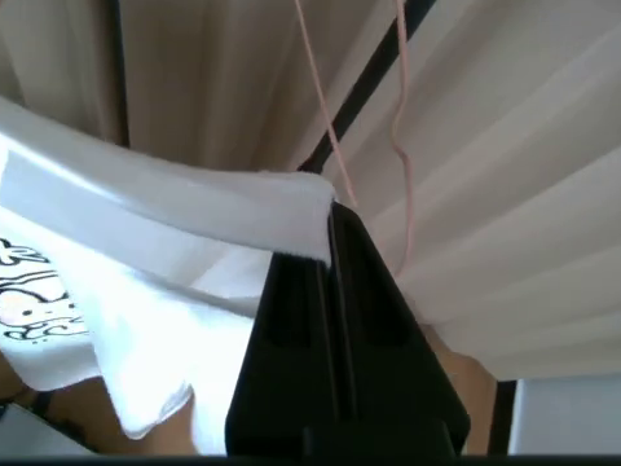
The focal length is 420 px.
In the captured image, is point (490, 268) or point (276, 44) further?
point (490, 268)

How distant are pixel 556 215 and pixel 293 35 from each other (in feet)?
1.728

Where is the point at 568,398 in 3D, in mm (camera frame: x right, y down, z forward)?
(722, 463, 1219)

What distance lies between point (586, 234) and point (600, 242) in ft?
0.090

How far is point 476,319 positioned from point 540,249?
0.436 metres

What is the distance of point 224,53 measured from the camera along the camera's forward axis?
661mm

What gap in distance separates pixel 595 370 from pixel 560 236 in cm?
57.6

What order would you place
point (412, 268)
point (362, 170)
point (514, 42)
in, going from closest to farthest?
point (514, 42), point (362, 170), point (412, 268)

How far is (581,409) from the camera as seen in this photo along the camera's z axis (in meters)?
1.165

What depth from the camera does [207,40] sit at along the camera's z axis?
70.1 centimetres

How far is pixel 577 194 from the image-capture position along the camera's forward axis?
0.672 meters

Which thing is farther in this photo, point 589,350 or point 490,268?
point 589,350

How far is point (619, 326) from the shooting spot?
969 millimetres

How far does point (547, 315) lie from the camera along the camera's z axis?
40.96 inches

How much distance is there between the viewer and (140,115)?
0.883m

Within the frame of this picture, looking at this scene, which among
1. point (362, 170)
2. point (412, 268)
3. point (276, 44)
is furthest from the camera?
point (412, 268)

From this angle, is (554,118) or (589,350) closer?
(554,118)

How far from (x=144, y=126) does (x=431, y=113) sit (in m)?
0.611

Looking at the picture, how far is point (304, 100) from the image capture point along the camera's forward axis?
720 millimetres

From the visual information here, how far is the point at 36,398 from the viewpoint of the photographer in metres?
0.848

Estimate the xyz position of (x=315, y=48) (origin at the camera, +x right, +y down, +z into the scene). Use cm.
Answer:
(0.6, -28.0, 64.3)

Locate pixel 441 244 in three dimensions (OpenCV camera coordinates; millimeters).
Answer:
(279, 24, 921)

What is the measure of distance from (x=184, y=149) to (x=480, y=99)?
704 mm
